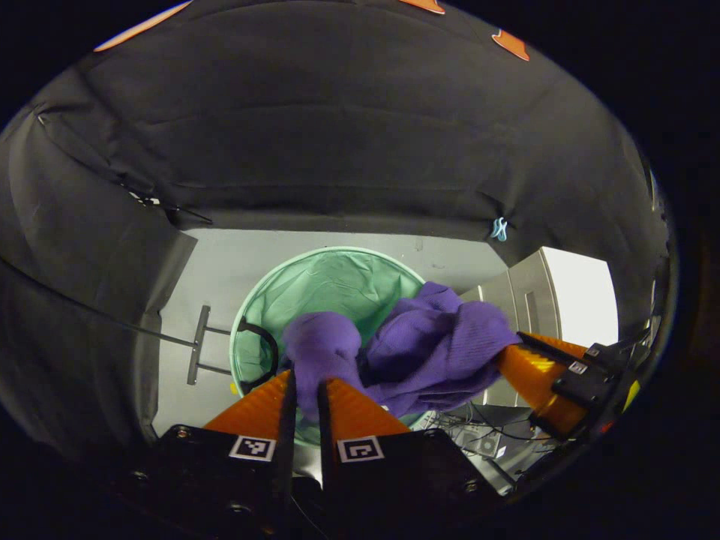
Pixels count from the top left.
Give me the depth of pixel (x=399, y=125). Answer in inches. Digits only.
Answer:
21.0
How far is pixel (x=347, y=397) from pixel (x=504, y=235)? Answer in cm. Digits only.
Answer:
119.2
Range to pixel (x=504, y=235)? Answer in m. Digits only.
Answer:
1.021
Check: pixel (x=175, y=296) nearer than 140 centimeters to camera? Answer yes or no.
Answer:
yes
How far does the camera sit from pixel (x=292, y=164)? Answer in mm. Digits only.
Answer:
626
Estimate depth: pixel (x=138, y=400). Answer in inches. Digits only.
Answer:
16.8
